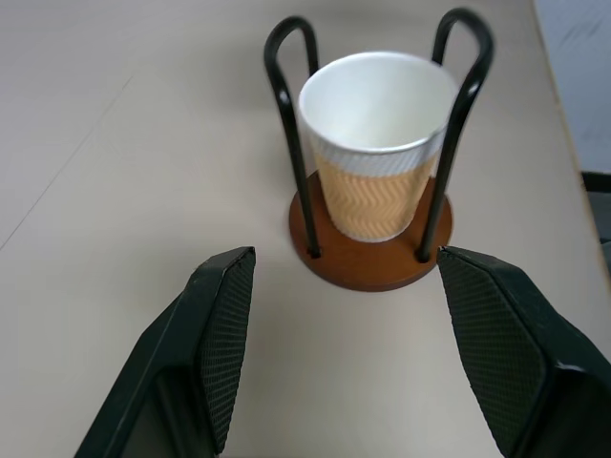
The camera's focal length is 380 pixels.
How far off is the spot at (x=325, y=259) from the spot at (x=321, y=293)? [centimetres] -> 2.1 cm
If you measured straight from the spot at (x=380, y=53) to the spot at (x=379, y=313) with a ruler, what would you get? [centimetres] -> 14.1 cm
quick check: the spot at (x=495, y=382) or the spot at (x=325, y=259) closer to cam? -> the spot at (x=495, y=382)
